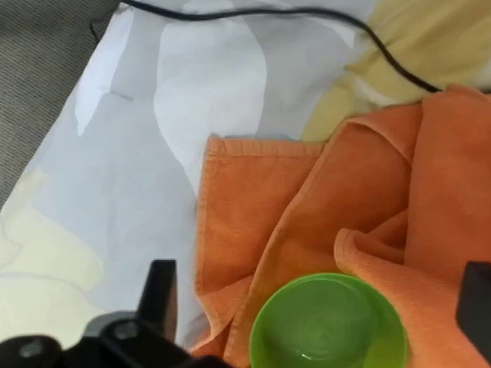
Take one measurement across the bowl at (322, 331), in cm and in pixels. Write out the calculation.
Actual span ≈ 11.9 cm
Edges: (249, 339), (405, 332)
Span in pixels = sqrt((405 - 249)^2 + (339 - 332)^2) = 156 px
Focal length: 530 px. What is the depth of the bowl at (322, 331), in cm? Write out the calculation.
Distance = focal length * actual span / span in pixels = 530 * 11.9 / 156 = 40.4 cm
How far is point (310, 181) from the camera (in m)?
0.421
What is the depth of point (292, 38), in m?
0.415
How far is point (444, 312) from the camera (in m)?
0.369
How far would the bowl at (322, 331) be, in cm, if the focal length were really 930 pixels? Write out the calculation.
Distance = focal length * actual span / span in pixels = 930 * 11.9 / 156 = 70.9 cm
